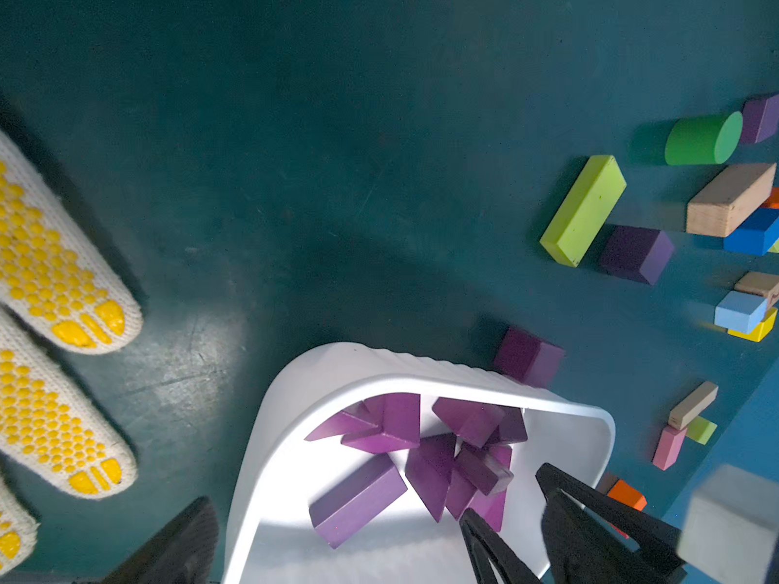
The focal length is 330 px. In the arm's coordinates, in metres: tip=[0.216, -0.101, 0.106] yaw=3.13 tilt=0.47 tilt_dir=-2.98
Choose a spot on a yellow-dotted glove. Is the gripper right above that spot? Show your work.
Yellow-dotted glove: at (3, 250)
Where the gripper would land: (303, 363)
Gap right in the picture ≈ -0.091 m
Gap up in the picture ≈ 0.062 m
Picture right, in the arm's axes = (cos(yaw), sin(yaw)) = (cos(3.13), sin(3.13)) = (-1.000, 0.012)
Picture up, in the arm's axes = (-sin(yaw), cos(yaw)) = (-0.012, -1.000)
Move = gap right × picture right + gap up × picture up = -0.091 × (-1.000, 0.012) + 0.062 × (-0.012, -1.000) = (0.090, -0.063) m
Goal = tip + move = (0.216, -0.101) + (0.090, -0.063) = (0.306, -0.164) m
Distance to move = √(0.090² + (-0.063)²) = 0.110 m
Lined up (within 0.02 m)? 0.110 ≥ 0.02, so no
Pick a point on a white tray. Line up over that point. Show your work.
White tray: at (402, 550)
Where the gripper would land: (303, 363)
Gap right in the picture ≈ 0.061 m
Gap up in the picture ≈ -0.168 m
Picture right, in the arm's axes = (cos(yaw), sin(yaw)) = (cos(3.13), sin(3.13)) = (-1.000, 0.012)
Picture up, in the arm's axes = (-sin(yaw), cos(yaw)) = (-0.012, -1.000)
Move = gap right × picture right + gap up × picture up = 0.061 × (-1.000, 0.012) + (-0.168) × (-0.012, -1.000) = (-0.059, 0.169) m
Goal = tip + move = (0.216, -0.101) + (-0.059, 0.169) = (0.157, 0.068) m
Distance to move = √((-0.059)² + 0.169²) = 0.179 m
Lined up already (within 0.02 m)? 0.179 ≥ 0.02, so no
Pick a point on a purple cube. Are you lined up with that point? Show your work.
Purple cube: at (639, 250)
Where the gripper would land: (303, 363)
Gap right in the picture ≈ 0.238 m
Gap up in the picture ≈ 0.035 m
Picture right, in the arm's axes = (cos(yaw), sin(yaw)) = (cos(3.13), sin(3.13)) = (-1.000, 0.012)
Picture up, in the arm's axes = (-sin(yaw), cos(yaw)) = (-0.012, -1.000)
Move = gap right × picture right + gap up × picture up = 0.238 × (-1.000, 0.012) + 0.035 × (-0.012, -1.000) = (-0.238, -0.032) m
Goal = tip + move = (0.216, -0.101) + (-0.238, -0.032) = (-0.022, -0.133) m
Distance to move = √((-0.238)² + (-0.032)²) = 0.240 m
Lined up (within 0.02 m)? 0.240 ≥ 0.02, so no
